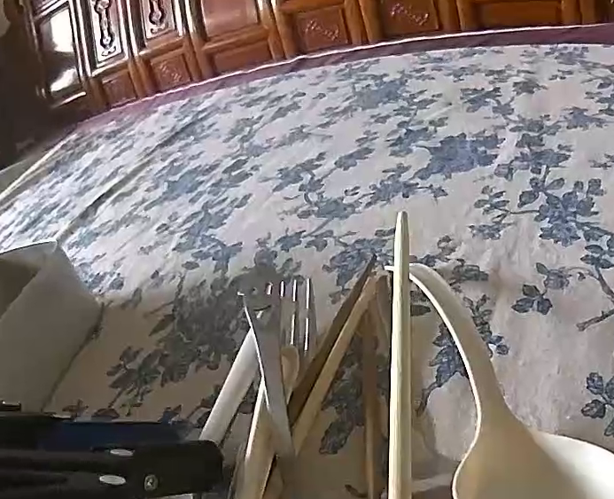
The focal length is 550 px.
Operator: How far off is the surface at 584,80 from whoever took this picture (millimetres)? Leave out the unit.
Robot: 421
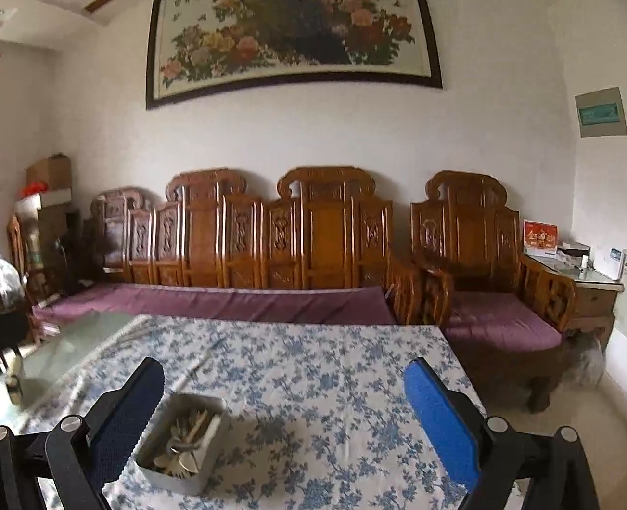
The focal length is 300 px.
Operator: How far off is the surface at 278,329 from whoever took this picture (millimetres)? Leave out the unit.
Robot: 906
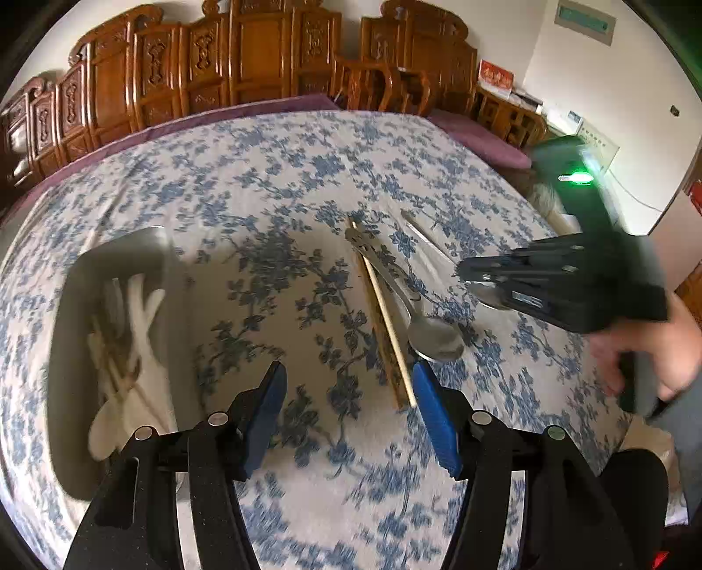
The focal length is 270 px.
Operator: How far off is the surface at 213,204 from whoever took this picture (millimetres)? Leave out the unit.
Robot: 281
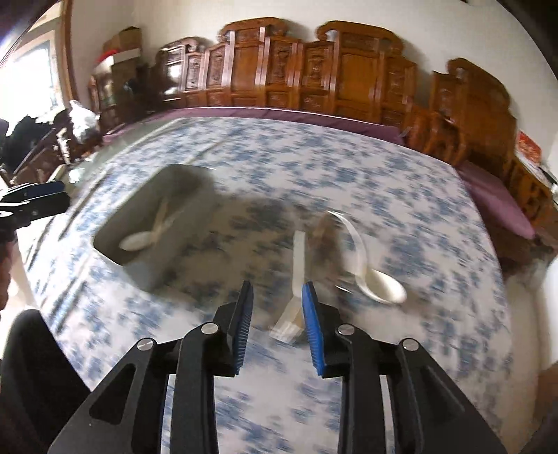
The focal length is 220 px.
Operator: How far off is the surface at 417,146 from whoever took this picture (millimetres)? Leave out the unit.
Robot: 726
